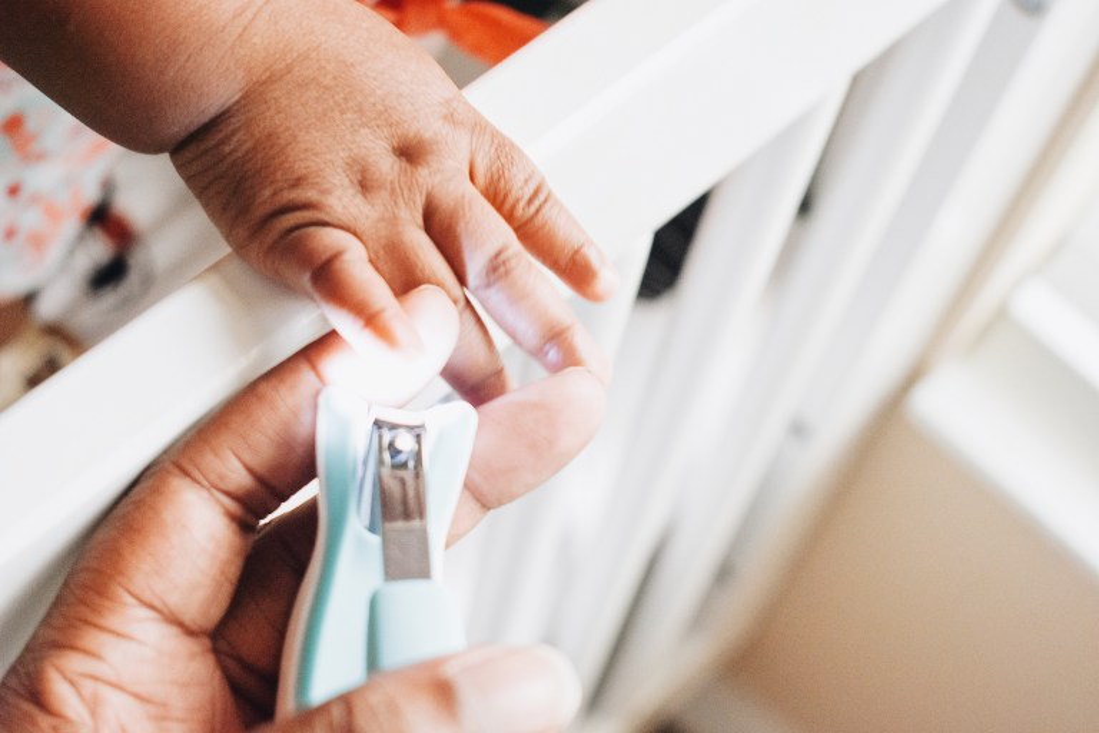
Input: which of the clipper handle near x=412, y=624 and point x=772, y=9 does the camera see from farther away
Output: point x=772, y=9
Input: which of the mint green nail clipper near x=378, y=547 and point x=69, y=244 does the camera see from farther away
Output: point x=69, y=244
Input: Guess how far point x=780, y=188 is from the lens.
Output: 0.443 meters
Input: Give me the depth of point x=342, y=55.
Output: 0.398 meters
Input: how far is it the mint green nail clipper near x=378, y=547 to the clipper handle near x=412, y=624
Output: 0.020 meters
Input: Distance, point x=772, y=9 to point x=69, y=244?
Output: 0.208 meters
